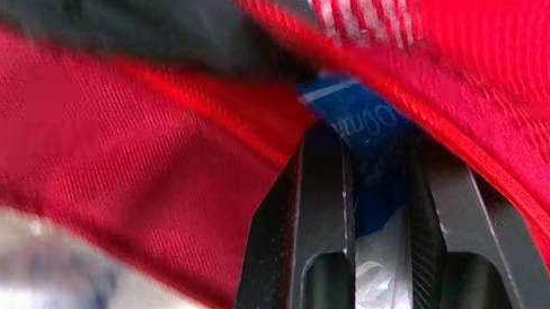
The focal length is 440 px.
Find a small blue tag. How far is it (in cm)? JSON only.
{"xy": [375, 132], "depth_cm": 7.6}
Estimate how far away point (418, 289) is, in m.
0.069
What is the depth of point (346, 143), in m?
0.077
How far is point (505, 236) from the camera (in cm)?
6.2
